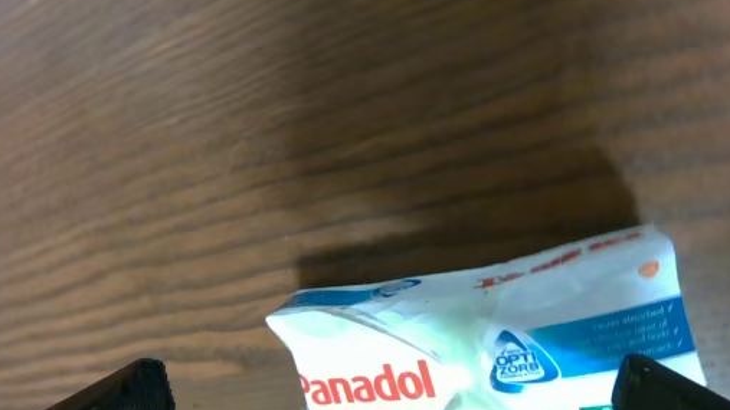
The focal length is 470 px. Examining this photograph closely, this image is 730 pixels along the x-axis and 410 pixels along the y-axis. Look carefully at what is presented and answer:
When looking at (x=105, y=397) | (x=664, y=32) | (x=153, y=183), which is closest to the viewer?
(x=105, y=397)

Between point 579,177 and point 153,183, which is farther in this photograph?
point 153,183

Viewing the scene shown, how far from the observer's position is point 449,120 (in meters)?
0.155

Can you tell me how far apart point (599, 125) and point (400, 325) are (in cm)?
8.4

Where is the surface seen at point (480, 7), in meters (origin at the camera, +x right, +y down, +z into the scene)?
(0.037, -0.063, 0.149)

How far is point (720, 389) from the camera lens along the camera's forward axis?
132 mm

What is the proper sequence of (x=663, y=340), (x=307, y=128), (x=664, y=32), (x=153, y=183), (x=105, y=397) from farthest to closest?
(x=153, y=183)
(x=307, y=128)
(x=664, y=32)
(x=663, y=340)
(x=105, y=397)

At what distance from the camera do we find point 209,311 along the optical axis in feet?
0.647

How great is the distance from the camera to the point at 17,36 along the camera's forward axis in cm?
22.6

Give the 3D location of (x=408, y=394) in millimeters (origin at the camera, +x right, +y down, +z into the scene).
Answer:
(12, 54, 131)

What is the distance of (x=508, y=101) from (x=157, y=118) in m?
0.143

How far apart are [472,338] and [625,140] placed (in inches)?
2.95

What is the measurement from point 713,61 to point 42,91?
26.6 cm

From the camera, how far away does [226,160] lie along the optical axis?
18.8 cm

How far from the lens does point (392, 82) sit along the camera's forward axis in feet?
0.529

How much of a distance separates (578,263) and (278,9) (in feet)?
0.445

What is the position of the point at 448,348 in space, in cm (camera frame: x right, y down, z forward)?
(2.2, 3.9, 12.4)

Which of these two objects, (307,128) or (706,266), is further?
(307,128)

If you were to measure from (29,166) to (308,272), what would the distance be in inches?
6.17

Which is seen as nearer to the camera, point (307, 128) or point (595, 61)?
point (595, 61)

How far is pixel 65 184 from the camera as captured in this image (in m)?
0.222

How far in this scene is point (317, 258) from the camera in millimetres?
177

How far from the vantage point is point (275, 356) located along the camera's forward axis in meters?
0.187
